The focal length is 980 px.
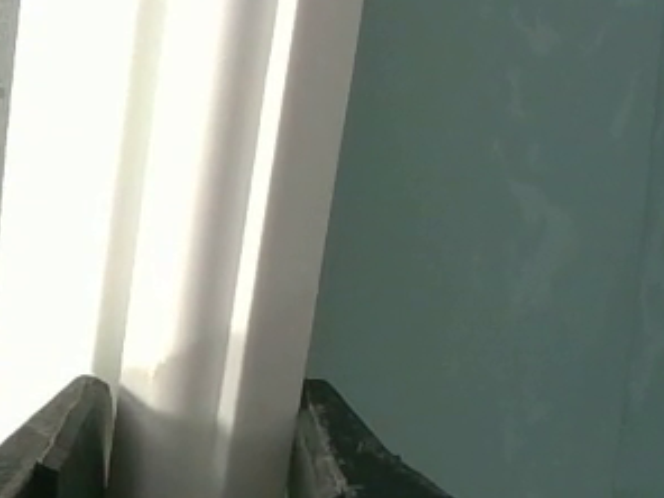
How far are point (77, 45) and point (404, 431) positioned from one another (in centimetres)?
9.1

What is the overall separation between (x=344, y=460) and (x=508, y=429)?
0.103 m

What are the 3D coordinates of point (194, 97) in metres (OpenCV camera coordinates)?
(-0.017, -0.019, 0.121)

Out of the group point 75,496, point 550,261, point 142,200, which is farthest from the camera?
point 550,261

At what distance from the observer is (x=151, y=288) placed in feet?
0.418

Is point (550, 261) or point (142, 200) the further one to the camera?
point (550, 261)

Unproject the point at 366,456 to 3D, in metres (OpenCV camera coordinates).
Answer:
(0.004, 0.023, 0.106)

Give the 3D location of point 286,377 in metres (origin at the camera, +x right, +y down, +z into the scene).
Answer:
(-0.006, 0.016, 0.121)

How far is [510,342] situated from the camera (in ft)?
0.650

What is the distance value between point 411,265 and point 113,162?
0.206ft

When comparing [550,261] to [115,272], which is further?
[550,261]

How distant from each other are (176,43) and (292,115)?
0.071 feet

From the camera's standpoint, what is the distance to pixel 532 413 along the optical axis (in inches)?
8.03

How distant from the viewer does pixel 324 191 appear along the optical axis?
12.2cm

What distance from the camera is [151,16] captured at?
0.445ft

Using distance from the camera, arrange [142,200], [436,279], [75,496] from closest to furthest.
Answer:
[75,496] < [142,200] < [436,279]

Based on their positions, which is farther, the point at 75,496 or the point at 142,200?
the point at 142,200

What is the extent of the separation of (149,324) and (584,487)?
126 millimetres

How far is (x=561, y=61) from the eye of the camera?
207 mm

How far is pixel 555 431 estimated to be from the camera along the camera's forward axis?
0.209 metres

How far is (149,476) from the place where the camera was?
126mm

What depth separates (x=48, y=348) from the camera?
0.170m

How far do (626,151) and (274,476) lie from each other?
131 millimetres
